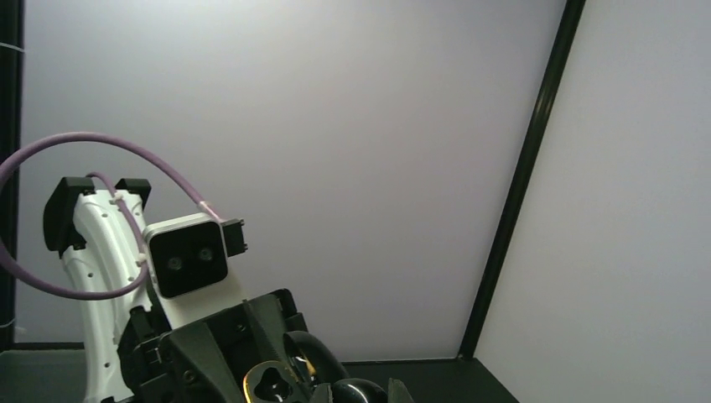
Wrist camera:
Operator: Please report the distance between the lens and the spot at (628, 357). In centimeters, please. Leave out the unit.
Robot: 62.0
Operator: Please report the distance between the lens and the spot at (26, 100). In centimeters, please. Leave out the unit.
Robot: 57.1
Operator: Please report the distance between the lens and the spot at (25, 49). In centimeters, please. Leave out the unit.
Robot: 55.2
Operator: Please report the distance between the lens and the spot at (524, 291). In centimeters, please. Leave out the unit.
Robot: 85.1
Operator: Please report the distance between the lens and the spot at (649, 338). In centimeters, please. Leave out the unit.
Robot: 59.4
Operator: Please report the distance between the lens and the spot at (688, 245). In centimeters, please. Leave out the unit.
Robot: 55.8
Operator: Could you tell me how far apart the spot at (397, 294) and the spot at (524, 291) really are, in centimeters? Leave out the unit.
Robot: 29.7
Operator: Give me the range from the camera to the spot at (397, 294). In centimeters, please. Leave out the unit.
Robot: 88.0
